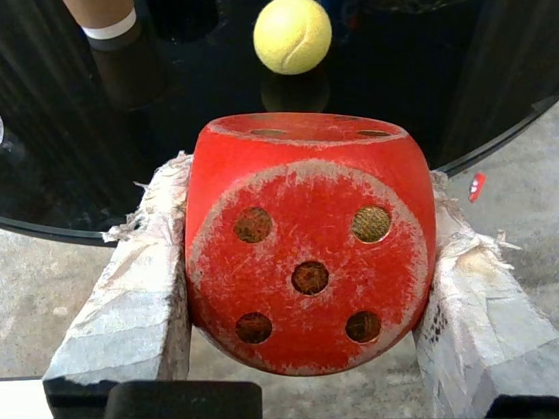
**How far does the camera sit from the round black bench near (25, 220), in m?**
0.332m.

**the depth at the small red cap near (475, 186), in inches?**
31.8in.

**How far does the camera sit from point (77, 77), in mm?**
416mm.

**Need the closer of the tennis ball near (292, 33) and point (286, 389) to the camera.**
The tennis ball near (292, 33).

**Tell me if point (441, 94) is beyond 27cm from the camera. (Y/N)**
Y.

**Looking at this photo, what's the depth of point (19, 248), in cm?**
82.0cm.

